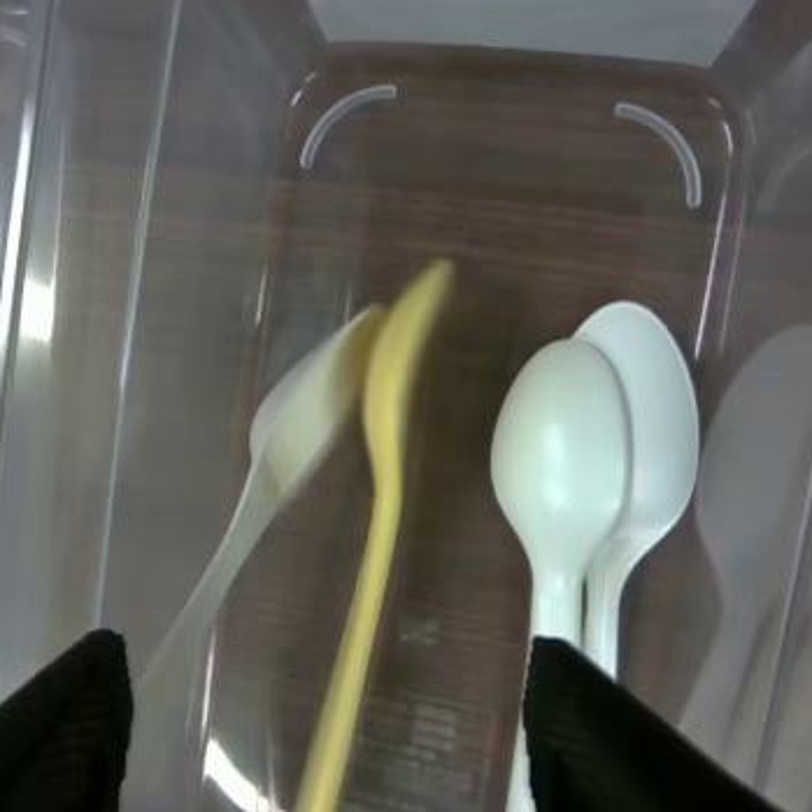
Query: Suppose the white spoon at pixel (561, 445) and the yellow plastic spoon at pixel (417, 305) trade spots. Would the white spoon at pixel (561, 445) then be the one farther right in the image?
Result: No.
Query: Drawing a vertical divider line midway between the yellow plastic spoon at pixel (417, 305) and the white spoon at pixel (561, 445), which side of it is the yellow plastic spoon at pixel (417, 305) on, left or right?
Result: Left.
